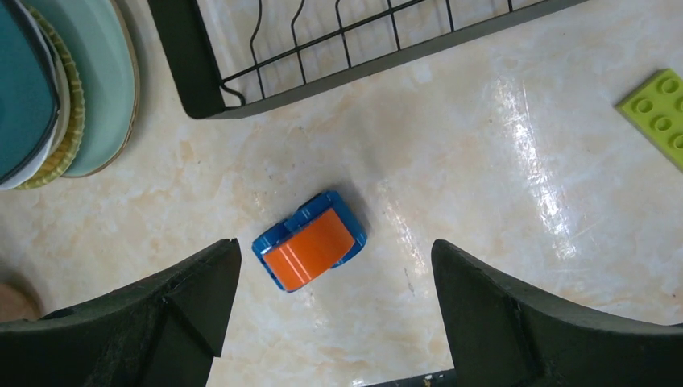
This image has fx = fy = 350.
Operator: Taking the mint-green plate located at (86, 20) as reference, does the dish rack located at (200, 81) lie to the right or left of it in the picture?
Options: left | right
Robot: right
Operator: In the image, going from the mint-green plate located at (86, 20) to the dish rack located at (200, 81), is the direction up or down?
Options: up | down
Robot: down
